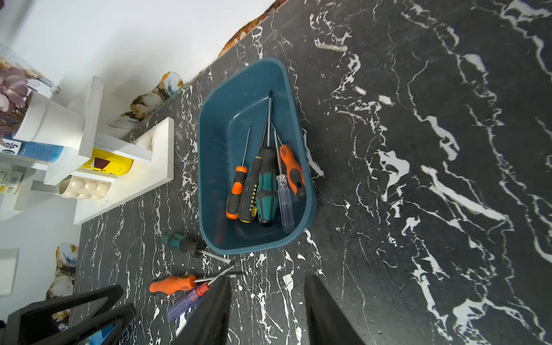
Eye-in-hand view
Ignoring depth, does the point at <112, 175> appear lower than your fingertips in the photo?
No.

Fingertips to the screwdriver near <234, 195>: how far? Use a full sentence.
The screwdriver near <234, 195> is located 8.5 inches from the end effector's fingertips.

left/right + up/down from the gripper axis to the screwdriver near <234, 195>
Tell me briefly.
It's 2.1 inches left and 2.9 inches down.

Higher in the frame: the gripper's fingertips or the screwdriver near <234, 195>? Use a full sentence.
The screwdriver near <234, 195> is higher in the frame.

